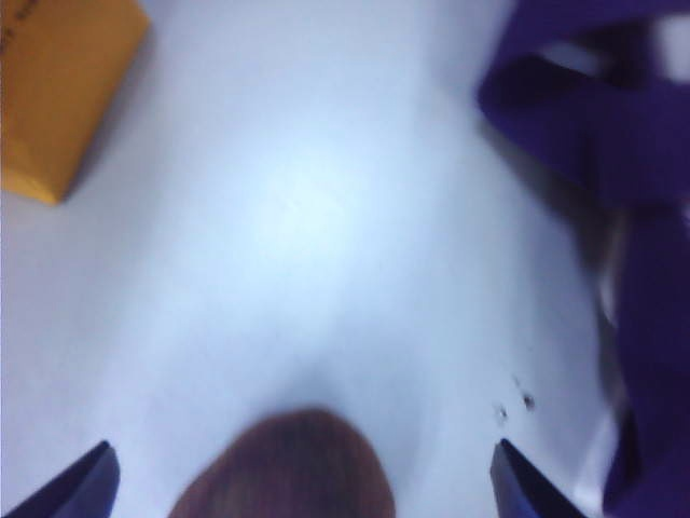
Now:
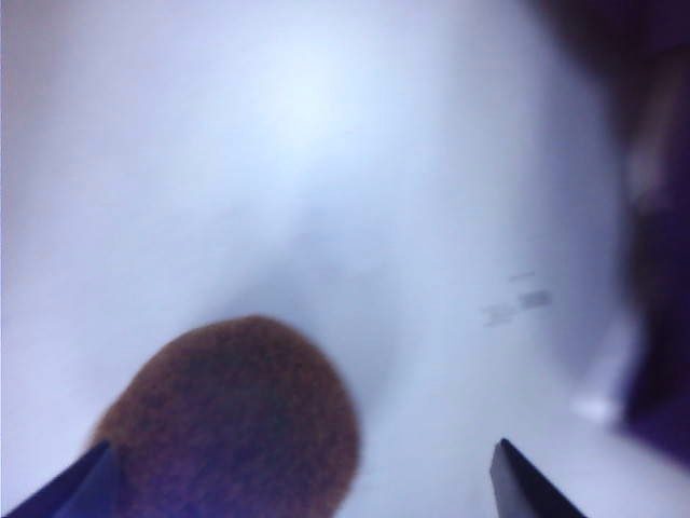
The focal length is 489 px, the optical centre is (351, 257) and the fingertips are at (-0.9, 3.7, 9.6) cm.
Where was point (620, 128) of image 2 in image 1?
[588, 256]
